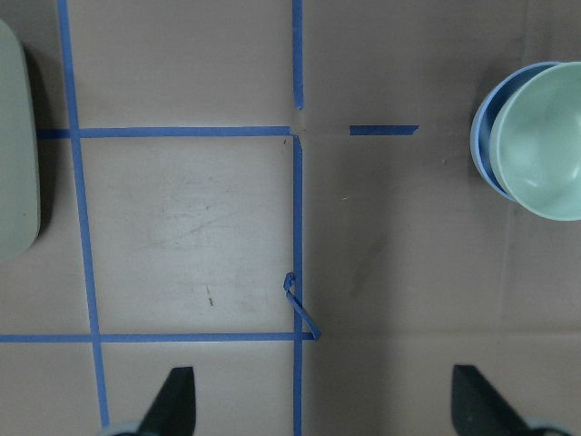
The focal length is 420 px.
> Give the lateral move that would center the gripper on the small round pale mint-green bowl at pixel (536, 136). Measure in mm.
right 246 millimeters
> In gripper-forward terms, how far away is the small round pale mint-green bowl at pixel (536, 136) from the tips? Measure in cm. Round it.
30 centimeters
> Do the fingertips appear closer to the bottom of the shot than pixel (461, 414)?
no
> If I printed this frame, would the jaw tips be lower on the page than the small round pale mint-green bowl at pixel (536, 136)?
yes
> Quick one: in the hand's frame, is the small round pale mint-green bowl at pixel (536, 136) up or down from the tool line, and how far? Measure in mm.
up 115 millimeters
